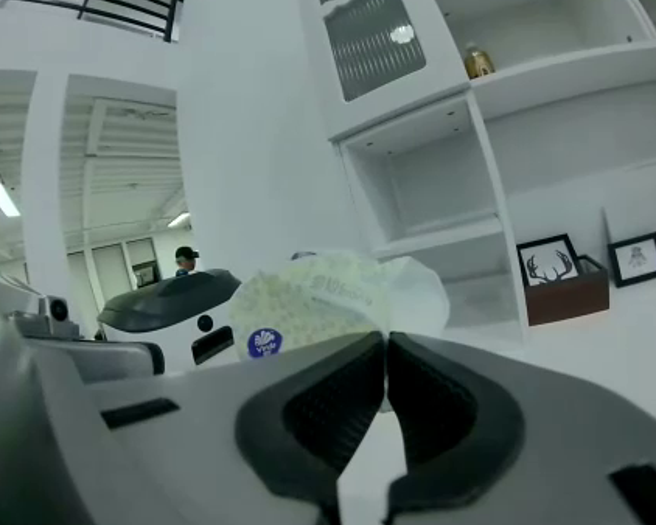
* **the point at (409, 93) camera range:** 33 centimetres
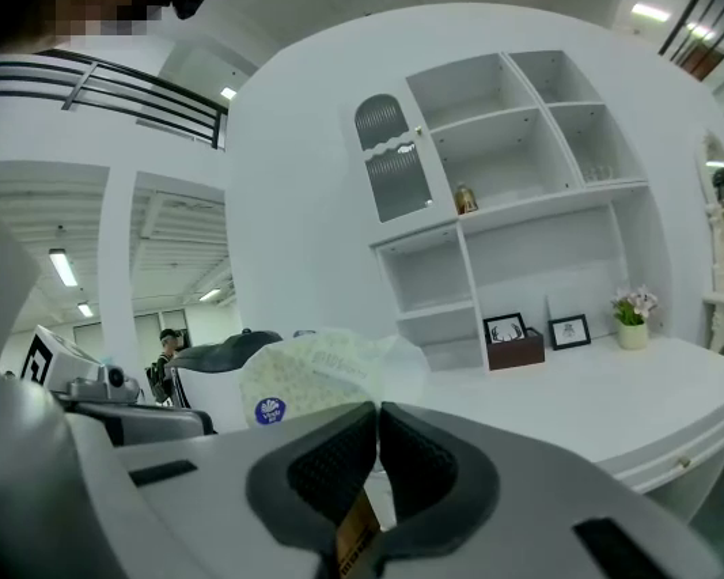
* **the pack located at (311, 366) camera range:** 13 centimetres
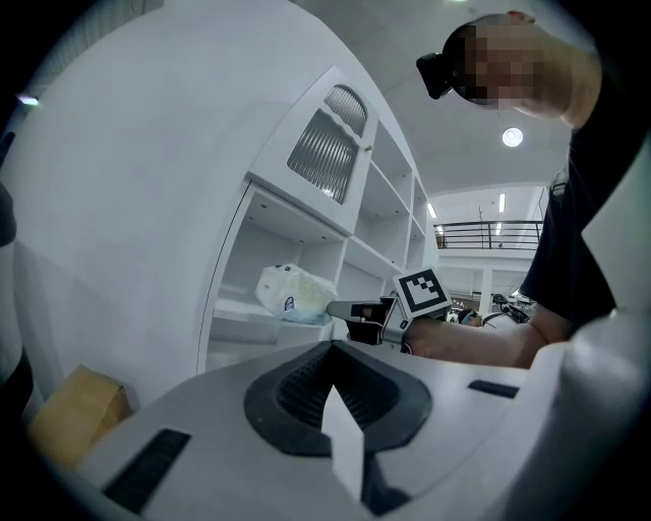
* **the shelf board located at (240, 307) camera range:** 29 centimetres
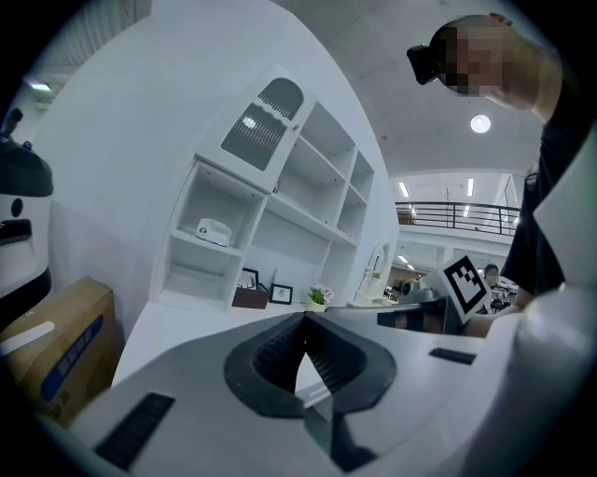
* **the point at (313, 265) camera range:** 105 centimetres
